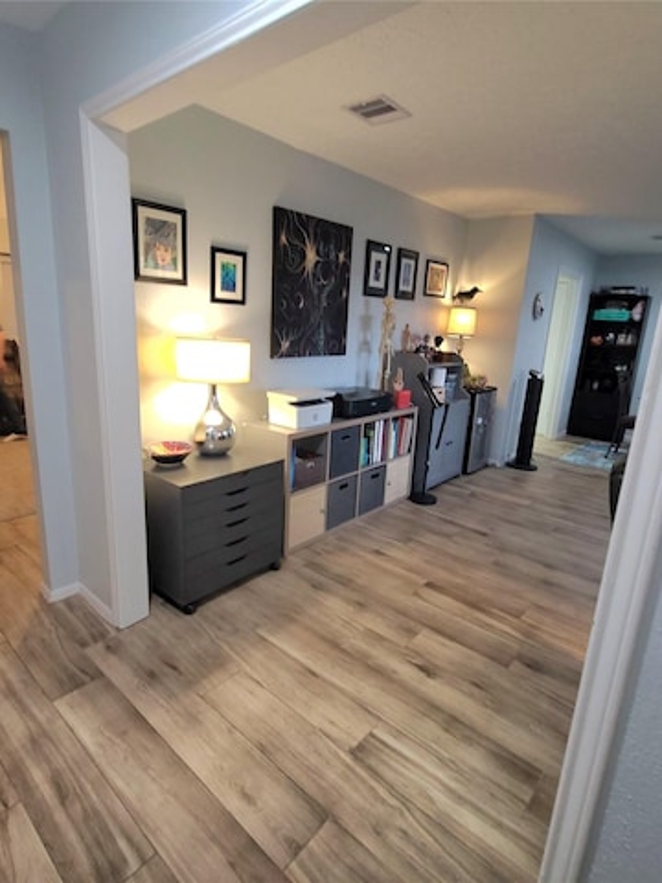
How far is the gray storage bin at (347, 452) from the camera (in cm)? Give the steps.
Opposite edges: (346, 427), (343, 475)
Physical size ≈ 29.9 cm
Size in pixels = sqrt((346 - 343)^2 + (475 - 427)^2) = 48 px
Focal length ≈ 470 px
Distance from the camera = focal length * physical size / size in pixels = 470 * 29.9 / 48 = 292.8 cm
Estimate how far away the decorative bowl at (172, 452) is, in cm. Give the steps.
Opposite edges: (148, 450), (191, 450)
Physical size ≈ 20.2 cm
Size in pixels = 191 - 148 = 43 px
Distance from the camera = focal length * physical size / size in pixels = 470 * 20.2 / 43 = 220.8 cm
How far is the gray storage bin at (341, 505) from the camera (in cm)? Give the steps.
Opposite edges: (356, 474), (326, 529)
Physical size ≈ 39.3 cm
Size in pixels = sqrt((356 - 326)^2 + (529 - 474)^2) = 63 px
Distance from the camera = focal length * physical size / size in pixels = 470 * 39.3 / 63 = 293.2 cm
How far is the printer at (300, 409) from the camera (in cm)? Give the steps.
Opposite edges: (267, 410), (333, 408)
Physical size ≈ 37.4 cm
Size in pixels = sqrt((333 - 267)^2 + (410 - 408)^2) = 66 px
Distance from the camera = focal length * physical size / size in pixels = 470 * 37.4 / 66 = 266.3 cm
